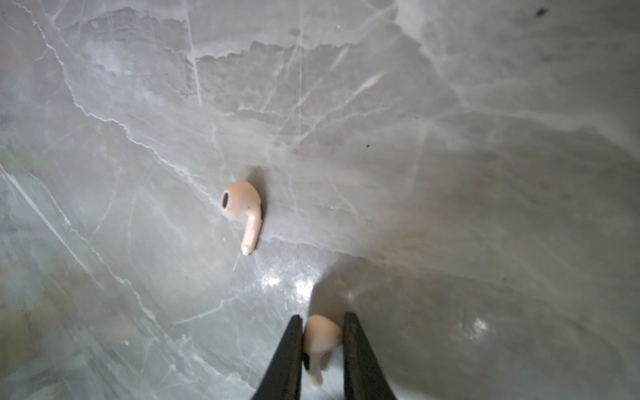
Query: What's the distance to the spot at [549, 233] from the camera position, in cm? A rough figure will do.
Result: 7 centimetres.
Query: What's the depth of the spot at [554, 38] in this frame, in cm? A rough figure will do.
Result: 7 centimetres.
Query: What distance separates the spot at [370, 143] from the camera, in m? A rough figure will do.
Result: 0.09 metres.
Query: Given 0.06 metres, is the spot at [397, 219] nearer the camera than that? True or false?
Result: False.
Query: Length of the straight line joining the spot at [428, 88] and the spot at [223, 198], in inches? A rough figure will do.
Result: 3 inches.
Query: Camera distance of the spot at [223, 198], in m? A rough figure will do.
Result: 0.09 metres.
